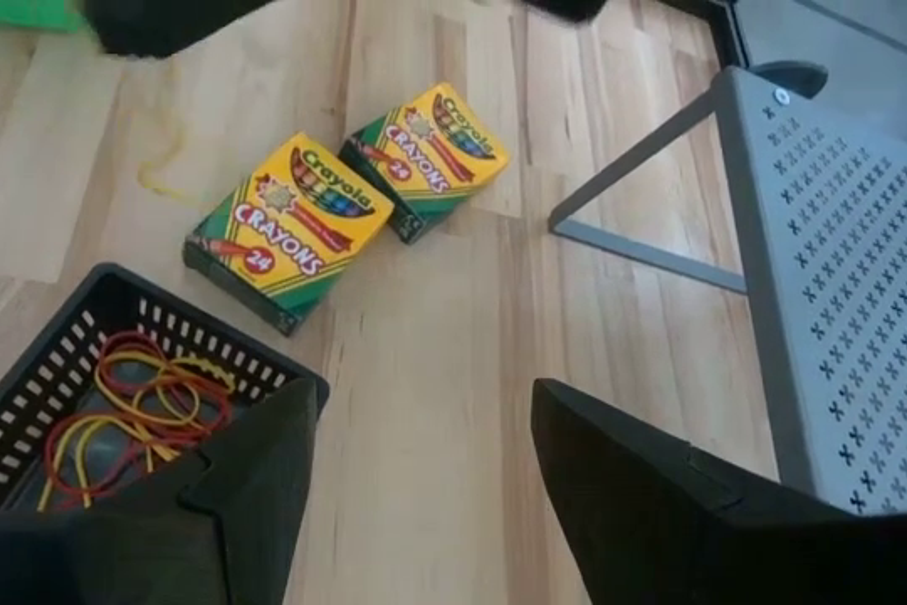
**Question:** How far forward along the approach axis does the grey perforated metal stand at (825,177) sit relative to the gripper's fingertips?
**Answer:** 16.8 centimeters ahead.

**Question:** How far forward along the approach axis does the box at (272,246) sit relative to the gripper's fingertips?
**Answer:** 18.9 centimeters ahead.

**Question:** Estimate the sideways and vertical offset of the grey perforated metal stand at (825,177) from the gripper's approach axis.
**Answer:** Shift 20.1 centimeters to the right and 2.4 centimeters up.

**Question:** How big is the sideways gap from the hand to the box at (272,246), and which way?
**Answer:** 7.1 centimeters to the left, roughly.

